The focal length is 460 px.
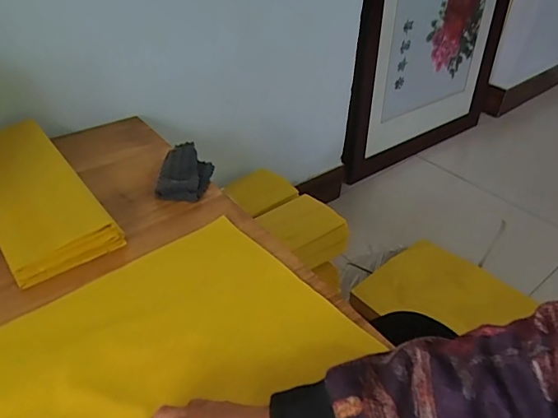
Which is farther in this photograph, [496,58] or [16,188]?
[496,58]

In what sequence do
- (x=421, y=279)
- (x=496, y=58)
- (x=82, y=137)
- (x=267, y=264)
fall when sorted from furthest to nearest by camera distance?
(x=496, y=58)
(x=421, y=279)
(x=82, y=137)
(x=267, y=264)

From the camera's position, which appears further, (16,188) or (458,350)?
(16,188)

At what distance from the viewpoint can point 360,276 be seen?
1.181 m

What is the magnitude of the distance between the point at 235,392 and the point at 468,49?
4.948ft

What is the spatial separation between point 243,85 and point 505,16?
47.63 inches

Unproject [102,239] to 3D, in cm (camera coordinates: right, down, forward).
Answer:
(-20.9, 3.7, 54.3)

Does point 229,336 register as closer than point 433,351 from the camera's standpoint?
No

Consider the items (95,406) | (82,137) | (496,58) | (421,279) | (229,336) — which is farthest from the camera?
(496,58)

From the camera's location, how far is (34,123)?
0.705m

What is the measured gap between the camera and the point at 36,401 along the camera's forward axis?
15.96 inches

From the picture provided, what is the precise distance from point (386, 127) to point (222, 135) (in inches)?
22.67

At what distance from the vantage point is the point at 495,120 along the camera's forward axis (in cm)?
188.4

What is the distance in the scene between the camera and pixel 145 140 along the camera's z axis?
762 millimetres

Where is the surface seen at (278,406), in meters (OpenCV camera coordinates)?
(0.000, 0.137, 0.318)

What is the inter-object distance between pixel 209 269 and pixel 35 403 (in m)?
0.208

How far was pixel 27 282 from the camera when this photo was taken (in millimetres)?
513

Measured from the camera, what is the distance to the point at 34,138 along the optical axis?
2.245 ft

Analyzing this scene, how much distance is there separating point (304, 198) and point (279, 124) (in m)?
0.317

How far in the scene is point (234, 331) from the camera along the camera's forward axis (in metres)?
0.469

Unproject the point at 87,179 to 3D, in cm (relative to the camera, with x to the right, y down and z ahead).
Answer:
(-28.3, -4.3, 67.8)

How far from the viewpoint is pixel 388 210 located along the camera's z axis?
4.704 ft

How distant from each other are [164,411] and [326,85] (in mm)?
937
